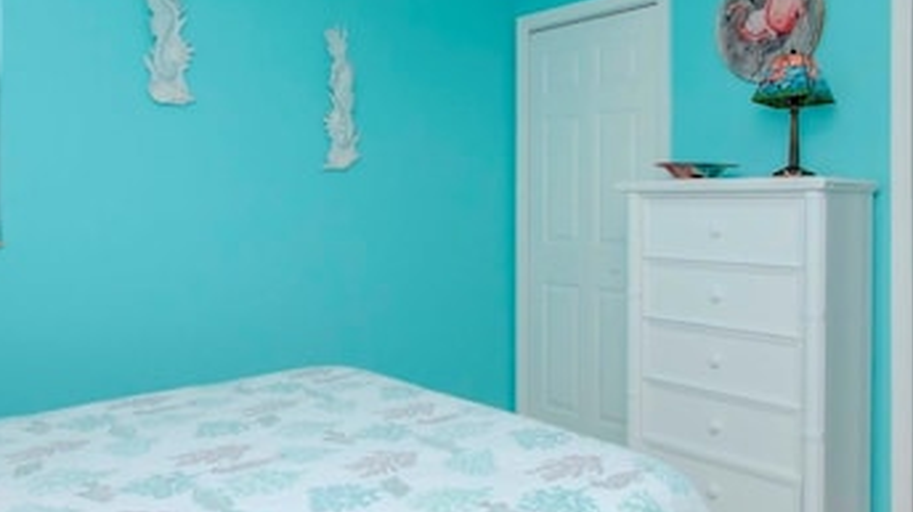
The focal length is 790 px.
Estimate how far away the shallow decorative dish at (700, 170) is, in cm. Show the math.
Edges: (656, 166), (735, 168)
Real size ~ 28.6 cm
Apparent size = sqrt((735 - 656)**2 + (168 - 166)**2) = 79 px
Distance from the camera = focal length * real size / apparent size = 790 * 28.6 / 79 = 286.0 cm
